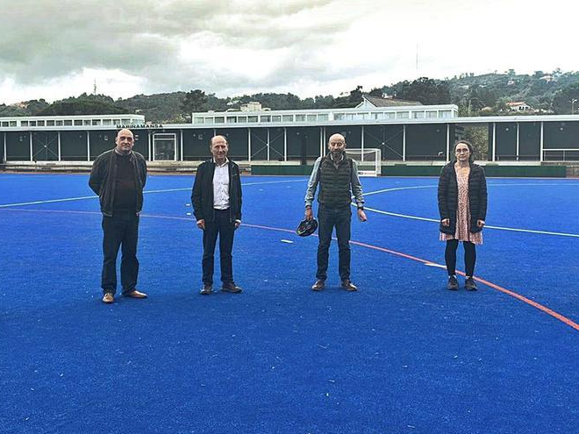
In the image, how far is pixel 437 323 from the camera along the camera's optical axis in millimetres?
6239

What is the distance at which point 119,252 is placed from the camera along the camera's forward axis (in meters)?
10.1

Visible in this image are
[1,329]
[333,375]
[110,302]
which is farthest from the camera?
[110,302]

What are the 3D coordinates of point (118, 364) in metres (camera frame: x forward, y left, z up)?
(4.99, 1.32, -1.14)

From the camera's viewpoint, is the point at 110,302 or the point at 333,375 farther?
the point at 110,302

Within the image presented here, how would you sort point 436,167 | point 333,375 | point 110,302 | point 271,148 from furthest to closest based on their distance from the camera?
point 271,148, point 436,167, point 110,302, point 333,375

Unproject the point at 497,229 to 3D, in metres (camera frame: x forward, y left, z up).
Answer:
(13.68, -4.39, -0.26)

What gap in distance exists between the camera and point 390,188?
3026 centimetres

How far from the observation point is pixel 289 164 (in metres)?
50.2

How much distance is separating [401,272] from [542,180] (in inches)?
1344

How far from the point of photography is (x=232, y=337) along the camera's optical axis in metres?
5.73

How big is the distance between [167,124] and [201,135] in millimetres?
3538

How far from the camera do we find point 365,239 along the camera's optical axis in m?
12.1

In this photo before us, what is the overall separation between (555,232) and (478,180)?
6.24 meters

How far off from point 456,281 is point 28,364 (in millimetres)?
4947

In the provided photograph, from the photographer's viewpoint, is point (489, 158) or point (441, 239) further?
point (489, 158)

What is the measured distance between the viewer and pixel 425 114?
5197 cm

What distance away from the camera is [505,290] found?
7.68 metres

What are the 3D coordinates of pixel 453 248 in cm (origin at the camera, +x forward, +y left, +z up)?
(786, -200, -38)

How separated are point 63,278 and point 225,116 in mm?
49323

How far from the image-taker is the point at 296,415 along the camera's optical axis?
13.3ft

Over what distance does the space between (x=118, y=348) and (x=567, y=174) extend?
43488mm

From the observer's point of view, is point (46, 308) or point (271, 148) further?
point (271, 148)
